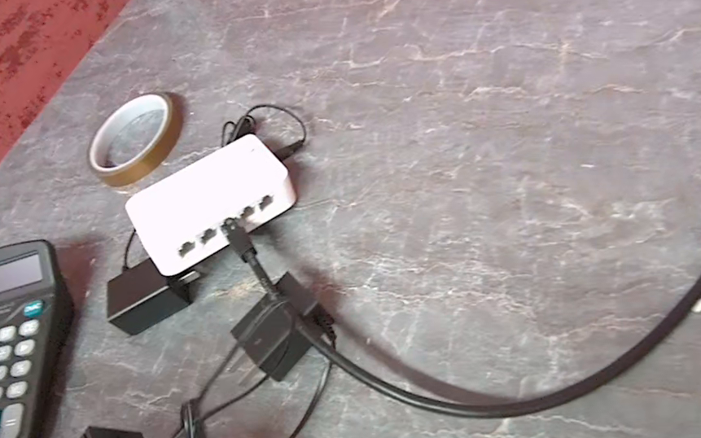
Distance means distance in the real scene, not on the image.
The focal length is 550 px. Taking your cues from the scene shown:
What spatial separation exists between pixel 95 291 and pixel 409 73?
29.1 cm

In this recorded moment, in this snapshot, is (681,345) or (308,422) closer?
(681,345)

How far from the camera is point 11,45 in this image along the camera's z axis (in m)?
0.672

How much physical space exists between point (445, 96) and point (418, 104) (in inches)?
0.82

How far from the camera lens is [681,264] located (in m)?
0.268

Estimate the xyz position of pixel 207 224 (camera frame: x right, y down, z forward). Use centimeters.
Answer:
(-9.2, 0.4, 36.5)

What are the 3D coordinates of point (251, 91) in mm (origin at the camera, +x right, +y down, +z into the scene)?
(-86, -104, 500)

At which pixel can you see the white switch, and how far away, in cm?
(212,197), 38.1 cm

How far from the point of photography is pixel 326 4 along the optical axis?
52.7 cm

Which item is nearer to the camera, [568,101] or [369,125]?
[568,101]

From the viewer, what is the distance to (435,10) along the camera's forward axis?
0.456 metres

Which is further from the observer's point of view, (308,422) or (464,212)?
(464,212)

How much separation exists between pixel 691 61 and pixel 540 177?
114 mm

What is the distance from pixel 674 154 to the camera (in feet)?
0.991

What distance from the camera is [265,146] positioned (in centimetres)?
45.1

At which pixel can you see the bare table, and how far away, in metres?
(536, 33), 0.396 metres

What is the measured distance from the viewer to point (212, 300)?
384 mm

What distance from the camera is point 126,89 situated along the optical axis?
1.940 feet

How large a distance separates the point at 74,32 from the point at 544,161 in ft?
2.084
